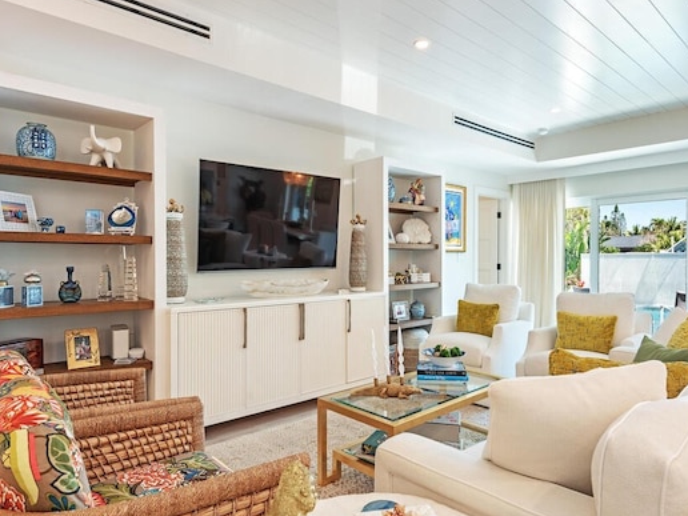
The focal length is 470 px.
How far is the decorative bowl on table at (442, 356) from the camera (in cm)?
288.9
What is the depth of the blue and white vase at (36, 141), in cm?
257.0
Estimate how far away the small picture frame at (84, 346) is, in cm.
279.3
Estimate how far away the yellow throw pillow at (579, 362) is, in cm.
194.3
